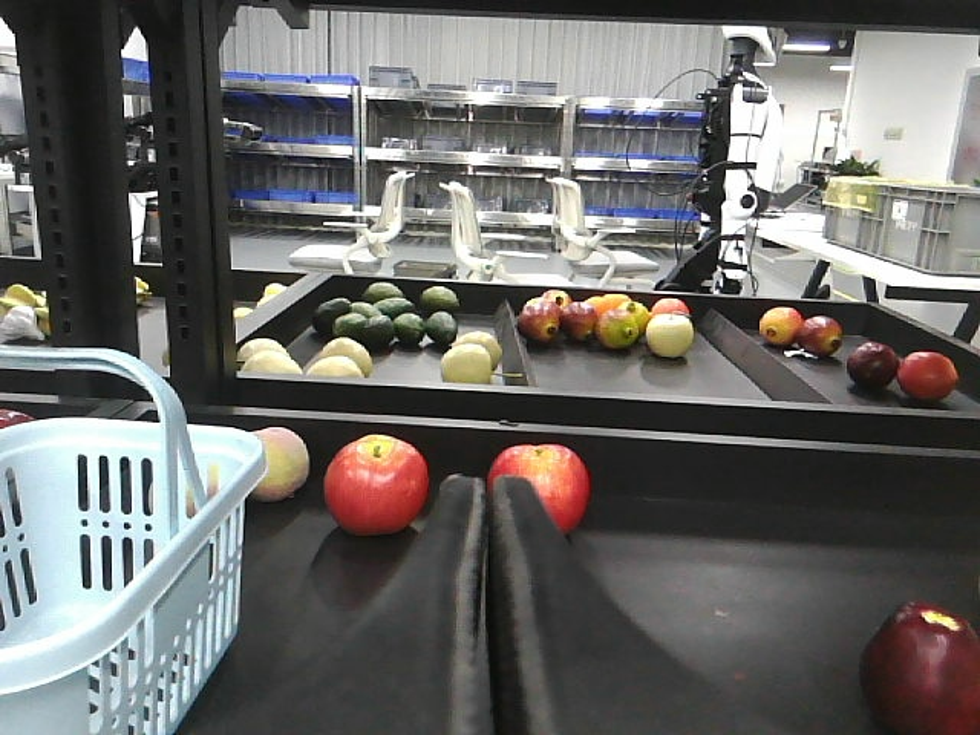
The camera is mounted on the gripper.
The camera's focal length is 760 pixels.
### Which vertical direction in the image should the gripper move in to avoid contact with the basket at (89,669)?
up

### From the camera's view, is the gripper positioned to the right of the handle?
yep

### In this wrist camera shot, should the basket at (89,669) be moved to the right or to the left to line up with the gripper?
right

